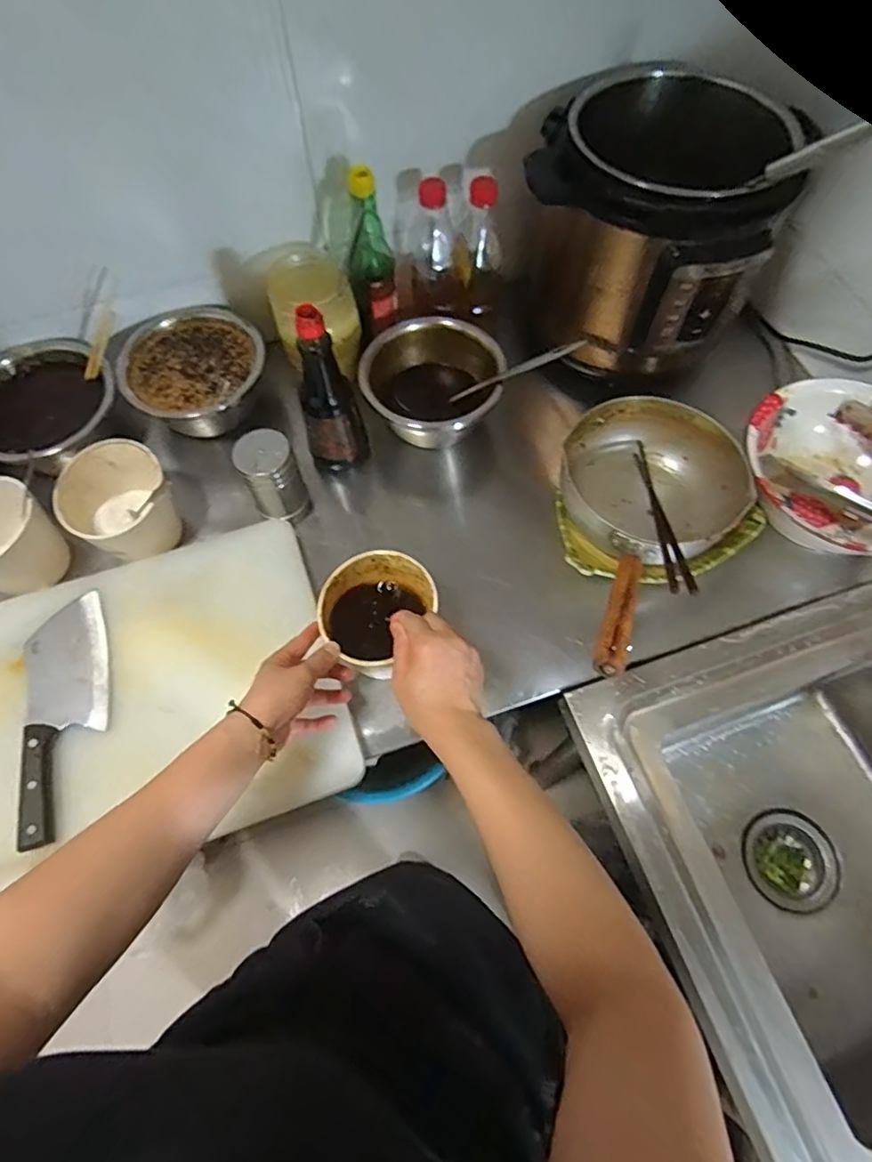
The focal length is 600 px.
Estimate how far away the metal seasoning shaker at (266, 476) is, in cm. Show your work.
Opposite edges: (250, 431), (296, 523)
Real size ≈ 11.8 cm
Apparent size = √((296 - 250)² + (523 - 431)²) = 103 px
Depth = focal length · real size / apparent size = 600 · 11.8 / 103 = 68.7 cm
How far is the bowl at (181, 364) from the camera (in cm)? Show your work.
Opposite edges: (116, 366), (265, 366)
Real size ≈ 19.1 cm
Apparent size = 265 - 116 = 149 px
Depth = focal length · real size / apparent size = 600 · 19.1 / 149 = 76.9 cm
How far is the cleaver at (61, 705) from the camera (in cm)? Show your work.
Opposite edges: (61, 609), (53, 843)
Real size ≈ 23.3 cm
Apparent size = √((61 - 53)² + (843 - 609)²) = 234 px
Depth = focal length · real size / apparent size = 600 · 23.3 / 234 = 59.7 cm
